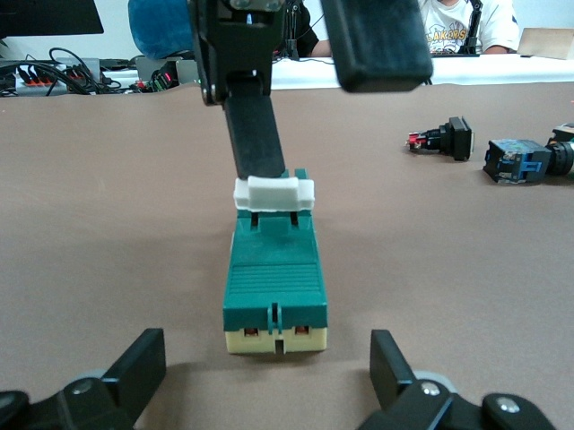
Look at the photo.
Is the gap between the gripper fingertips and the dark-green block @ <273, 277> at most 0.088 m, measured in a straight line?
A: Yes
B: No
A
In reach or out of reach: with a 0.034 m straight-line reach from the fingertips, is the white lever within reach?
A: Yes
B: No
B
